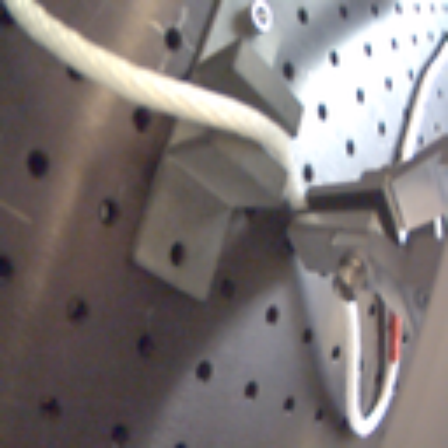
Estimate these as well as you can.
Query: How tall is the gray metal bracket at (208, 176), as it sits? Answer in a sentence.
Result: The gray metal bracket at (208, 176) rises 1 inch from the tabletop.
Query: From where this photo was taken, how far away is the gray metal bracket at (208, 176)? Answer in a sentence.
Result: Seen from the camera, the gray metal bracket at (208, 176) lies at a depth of 5 inches.
